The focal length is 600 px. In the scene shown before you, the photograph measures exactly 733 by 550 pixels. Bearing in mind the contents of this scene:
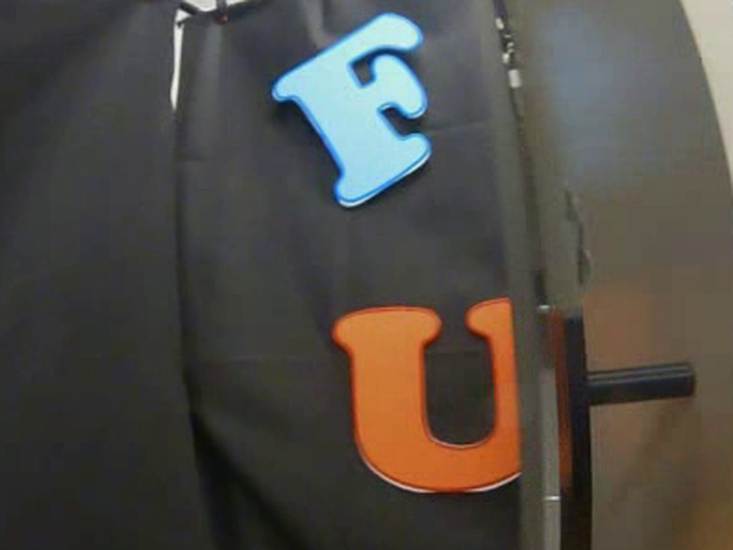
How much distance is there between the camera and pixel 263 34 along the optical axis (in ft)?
3.381

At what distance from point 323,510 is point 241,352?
31.7cm

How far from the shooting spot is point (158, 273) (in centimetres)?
94.2

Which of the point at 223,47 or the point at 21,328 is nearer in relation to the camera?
the point at 21,328

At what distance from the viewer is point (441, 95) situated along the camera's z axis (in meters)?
0.936

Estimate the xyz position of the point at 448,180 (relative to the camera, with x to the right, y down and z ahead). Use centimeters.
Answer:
(12.8, -17.1, 91.7)

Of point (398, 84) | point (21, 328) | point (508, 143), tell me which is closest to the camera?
point (508, 143)

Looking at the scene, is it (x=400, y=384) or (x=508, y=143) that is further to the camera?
(x=400, y=384)

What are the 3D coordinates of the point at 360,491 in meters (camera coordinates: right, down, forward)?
(-0.013, 0.374, 0.848)

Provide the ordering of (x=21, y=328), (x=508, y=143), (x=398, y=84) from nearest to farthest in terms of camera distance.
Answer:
(x=508, y=143) < (x=21, y=328) < (x=398, y=84)

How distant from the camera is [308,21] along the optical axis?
3.286ft

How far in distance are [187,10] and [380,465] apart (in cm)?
102.1

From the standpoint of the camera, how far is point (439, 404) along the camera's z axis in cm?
84.8

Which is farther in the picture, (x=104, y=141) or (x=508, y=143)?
(x=104, y=141)

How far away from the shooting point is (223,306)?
966 mm

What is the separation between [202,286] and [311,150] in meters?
0.317

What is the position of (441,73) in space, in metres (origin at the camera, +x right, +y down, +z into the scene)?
(0.121, -0.388, 0.939)

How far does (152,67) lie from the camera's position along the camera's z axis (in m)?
0.965

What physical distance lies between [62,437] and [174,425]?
0.217 meters

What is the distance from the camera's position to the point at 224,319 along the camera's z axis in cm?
96.2

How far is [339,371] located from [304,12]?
74.1cm

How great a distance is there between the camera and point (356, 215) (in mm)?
942

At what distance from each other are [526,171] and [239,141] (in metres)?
0.766
